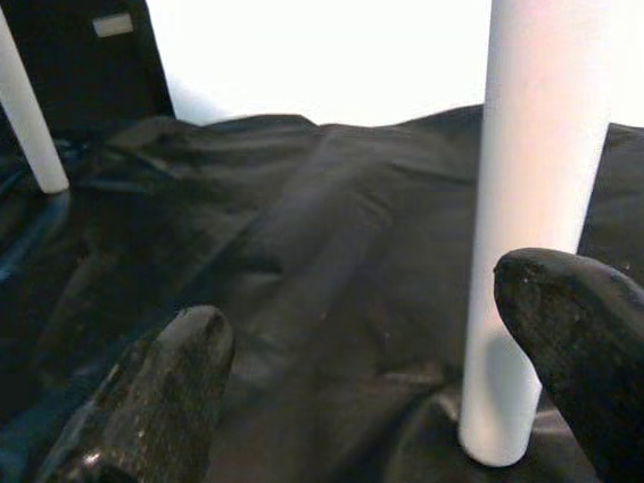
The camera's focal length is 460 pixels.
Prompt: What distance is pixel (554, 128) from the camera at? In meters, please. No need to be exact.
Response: About 0.11 m.

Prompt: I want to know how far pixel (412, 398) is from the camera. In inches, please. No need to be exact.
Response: About 7 in.

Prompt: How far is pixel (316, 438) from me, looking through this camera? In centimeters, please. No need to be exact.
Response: About 17 cm.

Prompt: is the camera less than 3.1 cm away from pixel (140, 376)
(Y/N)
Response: N.

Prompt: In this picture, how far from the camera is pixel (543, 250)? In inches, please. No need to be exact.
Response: About 4 in.

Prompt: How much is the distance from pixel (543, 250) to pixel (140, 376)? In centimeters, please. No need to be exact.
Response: About 8 cm.

